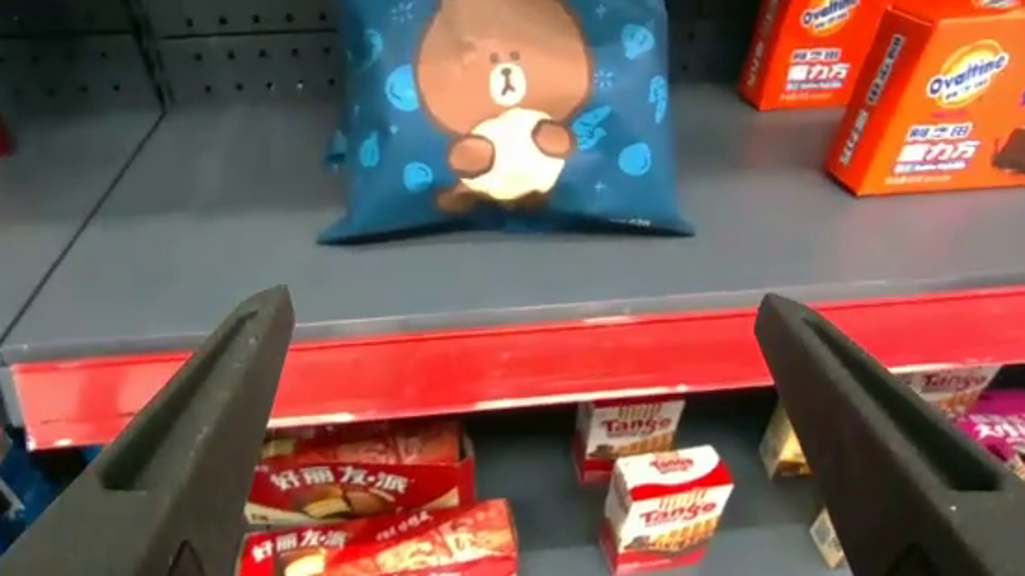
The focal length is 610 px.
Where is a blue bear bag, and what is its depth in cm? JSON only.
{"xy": [507, 130], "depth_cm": 29.8}
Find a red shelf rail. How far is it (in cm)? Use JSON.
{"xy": [630, 355], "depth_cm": 30.3}
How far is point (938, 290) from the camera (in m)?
0.31
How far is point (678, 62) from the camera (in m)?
0.53
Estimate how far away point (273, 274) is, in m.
0.32
